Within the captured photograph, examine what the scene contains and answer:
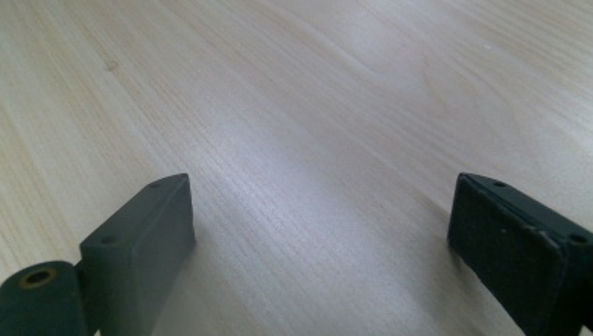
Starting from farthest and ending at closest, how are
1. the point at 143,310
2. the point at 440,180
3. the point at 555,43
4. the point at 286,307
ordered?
the point at 555,43 > the point at 440,180 > the point at 286,307 > the point at 143,310

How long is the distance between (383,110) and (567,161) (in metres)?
0.066

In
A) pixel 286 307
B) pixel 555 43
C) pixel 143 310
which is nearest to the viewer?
pixel 143 310

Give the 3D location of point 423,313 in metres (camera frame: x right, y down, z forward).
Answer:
(0.036, 0.041, 0.092)

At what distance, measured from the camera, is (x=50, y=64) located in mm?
140

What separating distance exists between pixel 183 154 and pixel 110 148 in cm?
2.7

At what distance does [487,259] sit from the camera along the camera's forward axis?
7.7 centimetres

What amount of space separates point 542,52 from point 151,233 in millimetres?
168

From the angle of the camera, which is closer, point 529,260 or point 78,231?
point 529,260

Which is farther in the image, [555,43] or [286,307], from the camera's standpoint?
[555,43]

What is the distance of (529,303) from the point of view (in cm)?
6.6

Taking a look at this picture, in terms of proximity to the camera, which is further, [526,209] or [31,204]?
[31,204]

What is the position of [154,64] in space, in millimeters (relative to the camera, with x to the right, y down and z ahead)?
(-61, -44, 140)

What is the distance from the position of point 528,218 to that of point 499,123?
0.228 feet

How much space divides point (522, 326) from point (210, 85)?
12.4 cm

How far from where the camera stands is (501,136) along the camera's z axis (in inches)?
4.81

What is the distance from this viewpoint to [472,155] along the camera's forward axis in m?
0.118

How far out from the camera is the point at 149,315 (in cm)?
6.5

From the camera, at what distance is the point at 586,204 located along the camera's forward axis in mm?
109

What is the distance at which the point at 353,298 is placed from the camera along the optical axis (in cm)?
9.4

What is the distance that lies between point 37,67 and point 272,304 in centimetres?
14.0

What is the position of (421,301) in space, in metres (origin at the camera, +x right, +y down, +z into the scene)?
(0.036, 0.038, 0.094)

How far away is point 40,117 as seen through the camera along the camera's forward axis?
0.125 meters
